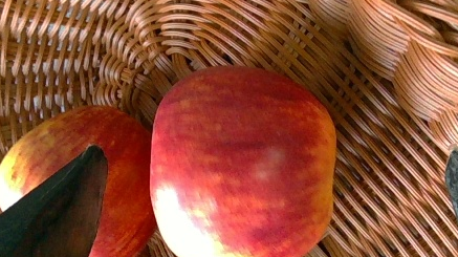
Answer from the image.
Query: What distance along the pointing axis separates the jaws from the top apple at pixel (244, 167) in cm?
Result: around 1.9 centimeters
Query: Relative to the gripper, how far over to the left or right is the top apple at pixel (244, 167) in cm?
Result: left: 0.6 centimeters
